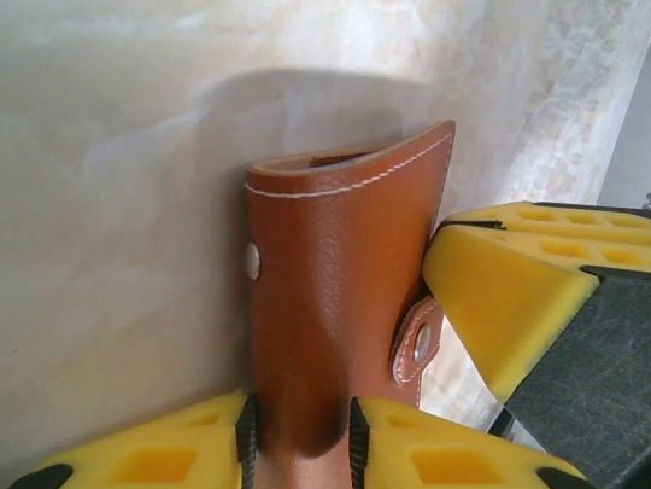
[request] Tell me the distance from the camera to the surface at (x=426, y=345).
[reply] Roughly 13.7 centimeters
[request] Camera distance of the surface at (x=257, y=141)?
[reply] Roughly 8.1 centimeters
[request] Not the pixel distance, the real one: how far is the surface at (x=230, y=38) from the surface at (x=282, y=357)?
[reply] Roughly 5.4 centimeters
